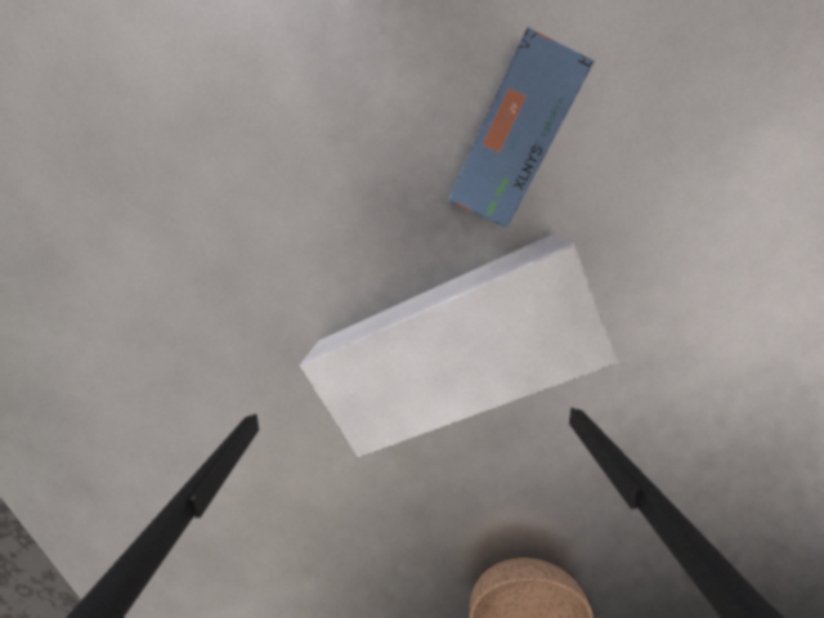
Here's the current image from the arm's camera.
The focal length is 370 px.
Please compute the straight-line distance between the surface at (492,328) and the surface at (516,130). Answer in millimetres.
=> 69 millimeters
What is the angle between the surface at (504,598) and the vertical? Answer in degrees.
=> 90°
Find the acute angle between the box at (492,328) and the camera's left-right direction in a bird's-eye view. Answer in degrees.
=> 27°
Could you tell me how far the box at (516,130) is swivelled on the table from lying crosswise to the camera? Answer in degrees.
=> 66°
